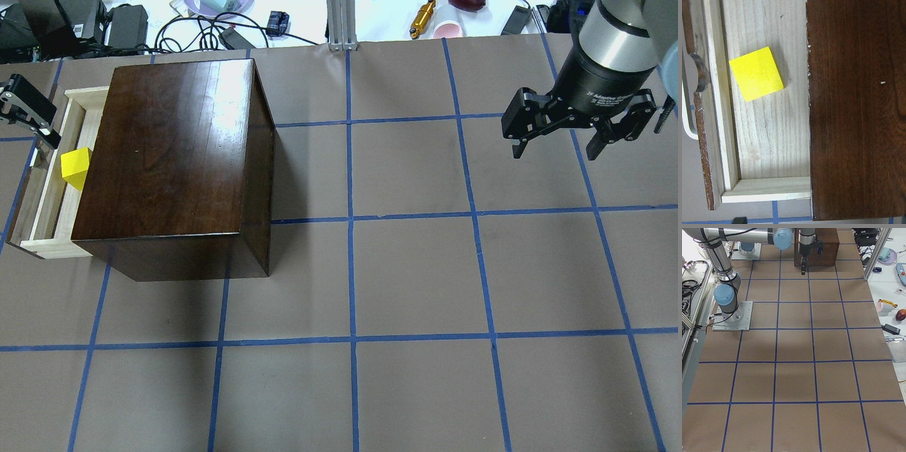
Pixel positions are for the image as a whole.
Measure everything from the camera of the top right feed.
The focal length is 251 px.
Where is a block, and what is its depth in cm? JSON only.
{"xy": [757, 74], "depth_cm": 28.7}
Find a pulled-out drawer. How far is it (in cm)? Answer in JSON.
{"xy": [770, 142], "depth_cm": 35.5}
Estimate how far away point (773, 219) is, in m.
0.517
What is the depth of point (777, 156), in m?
0.360
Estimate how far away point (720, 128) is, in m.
0.312
